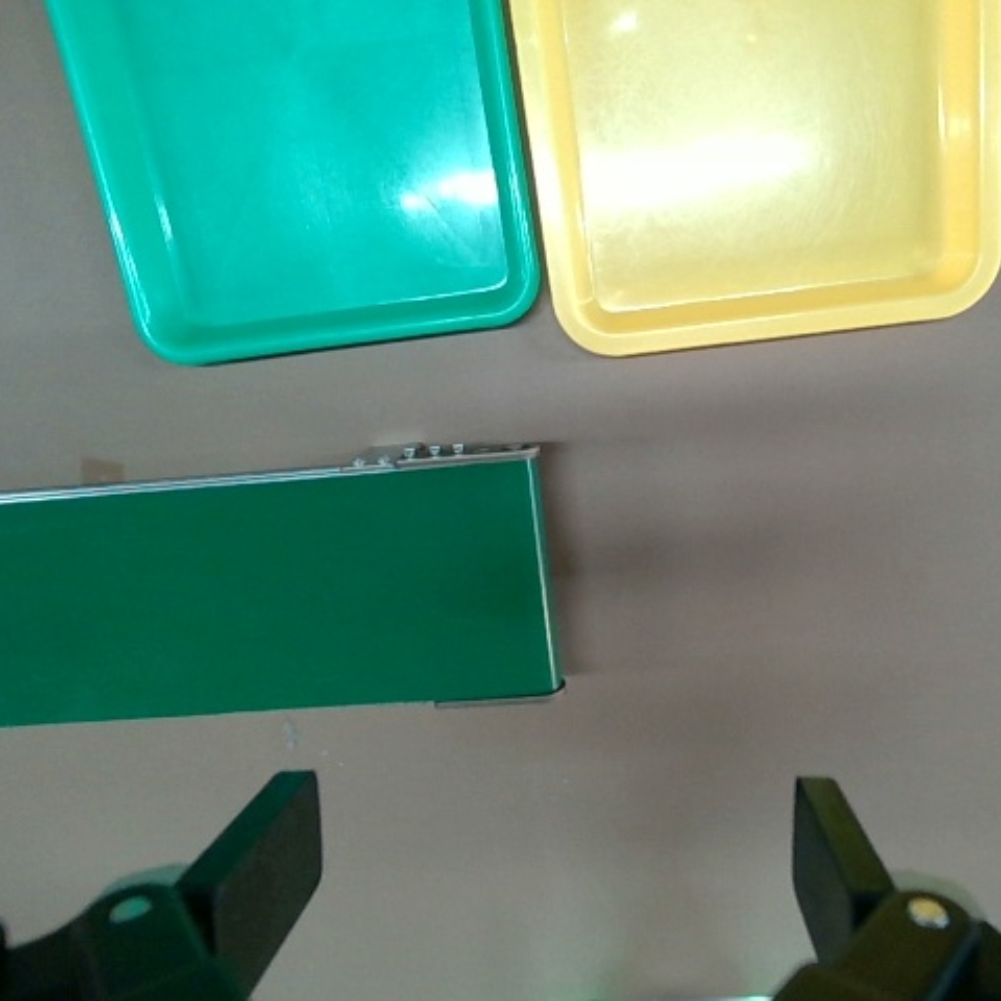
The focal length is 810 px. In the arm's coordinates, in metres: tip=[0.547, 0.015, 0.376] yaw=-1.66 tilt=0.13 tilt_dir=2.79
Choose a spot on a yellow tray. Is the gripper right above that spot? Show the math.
Yellow tray: at (764, 167)
Where the gripper would land: (615, 456)
Error right in the image ≈ 0.093 m
Error up in the image ≈ 0.177 m
Image right, in the arm's axes = (cos(yaw), sin(yaw)) = (cos(-1.66), sin(-1.66)) = (-0.089, -0.996)
Image up, in the arm's axes = (-sin(yaw), cos(yaw)) = (0.996, -0.089)
Move = error right × image right + error up × image up = 0.093 × (-0.089, -0.996) + 0.177 × (0.996, -0.089) = (0.168, -0.108) m
New position = tip + move = (0.547, 0.015) + (0.168, -0.108) = (0.715, -0.093) m
Length of the move = √(0.168² + (-0.108)²) = 0.200 m
Lined up (within 0.02 m)? 0.200 ≥ 0.02, so no
